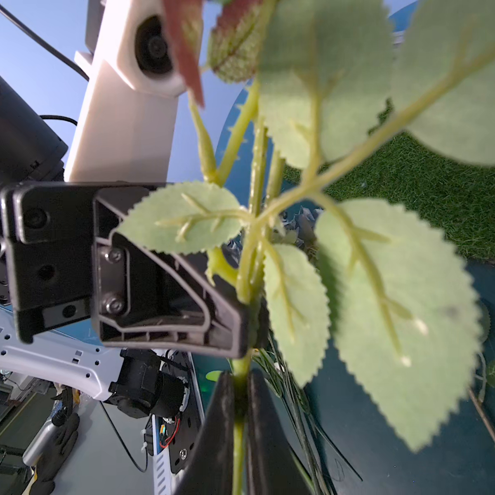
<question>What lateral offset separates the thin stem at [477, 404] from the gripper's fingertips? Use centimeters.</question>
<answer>22 to the right</answer>
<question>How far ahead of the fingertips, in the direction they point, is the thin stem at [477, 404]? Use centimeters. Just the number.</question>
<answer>10</answer>
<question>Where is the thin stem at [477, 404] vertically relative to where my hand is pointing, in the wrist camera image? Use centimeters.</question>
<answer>16 down</answer>
